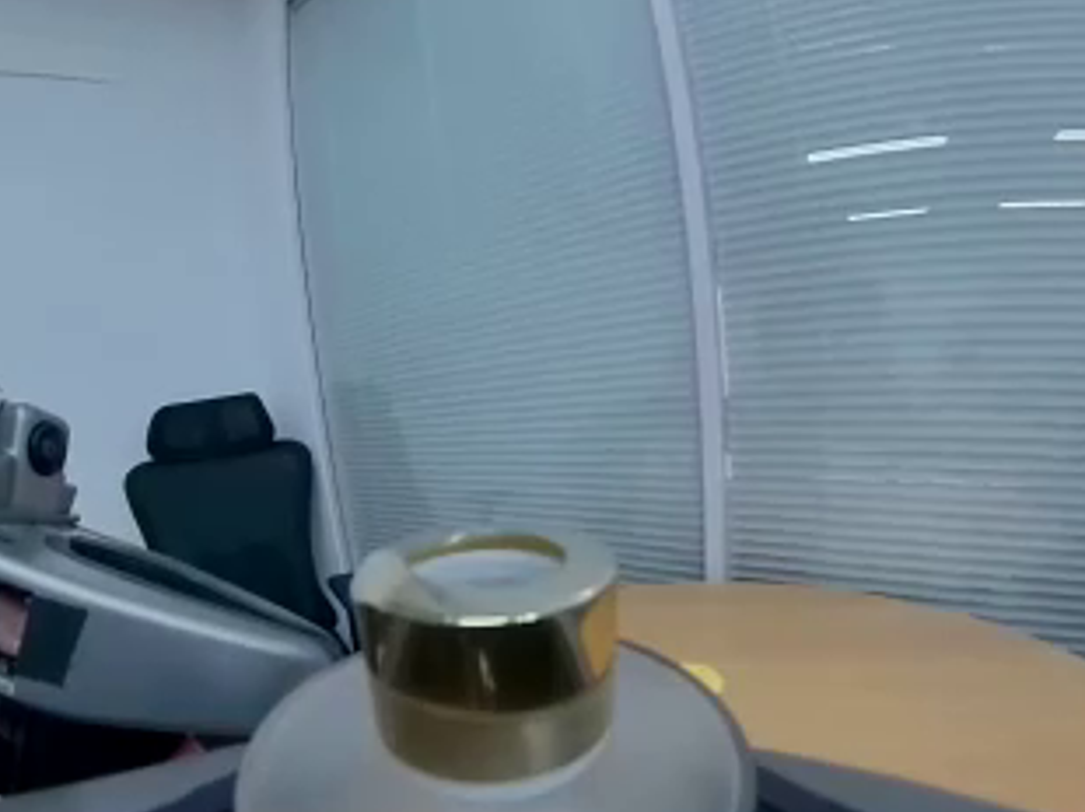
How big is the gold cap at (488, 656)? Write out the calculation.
Actual size: about 3.3 cm
Endpoints: (365, 656), (614, 656)
Apparent size = 614 - 365 = 249 px
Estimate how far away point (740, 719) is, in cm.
49.4
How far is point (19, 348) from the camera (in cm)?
106.3
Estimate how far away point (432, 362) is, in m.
1.188
